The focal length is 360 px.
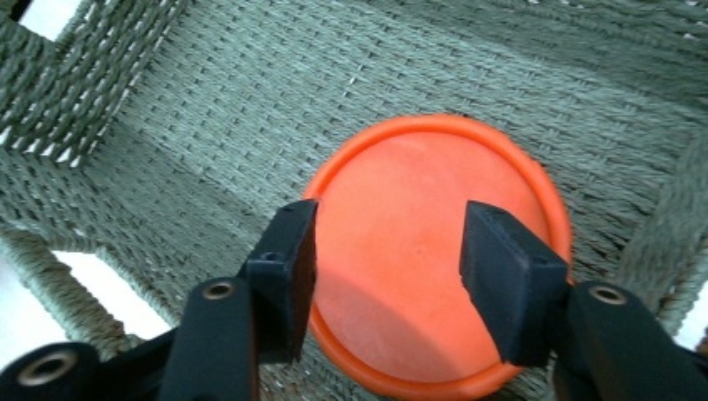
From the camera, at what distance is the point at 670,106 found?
0.185m

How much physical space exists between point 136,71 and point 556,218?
1.098ft

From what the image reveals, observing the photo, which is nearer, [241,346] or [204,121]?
[241,346]

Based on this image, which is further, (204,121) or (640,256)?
(204,121)

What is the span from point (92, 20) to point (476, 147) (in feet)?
0.938

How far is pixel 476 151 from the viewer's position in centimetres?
19.4

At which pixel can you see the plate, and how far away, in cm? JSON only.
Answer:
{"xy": [393, 191], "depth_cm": 20.5}

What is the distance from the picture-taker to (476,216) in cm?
9.4

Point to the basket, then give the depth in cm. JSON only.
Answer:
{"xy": [252, 101], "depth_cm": 27.6}

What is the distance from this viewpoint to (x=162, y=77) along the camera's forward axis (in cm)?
30.9

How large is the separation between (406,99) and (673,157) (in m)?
0.144

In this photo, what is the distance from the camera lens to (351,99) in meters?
0.247

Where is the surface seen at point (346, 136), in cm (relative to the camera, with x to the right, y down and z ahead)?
(-0.5, -4.3, 24.3)

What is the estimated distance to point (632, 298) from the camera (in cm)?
6.4

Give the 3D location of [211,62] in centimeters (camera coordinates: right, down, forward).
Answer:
(-11.6, -11.2, 29.5)

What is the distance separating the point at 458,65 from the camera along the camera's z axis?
0.228 metres

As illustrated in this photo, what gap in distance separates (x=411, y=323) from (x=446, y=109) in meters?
0.129

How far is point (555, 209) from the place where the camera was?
0.173 m
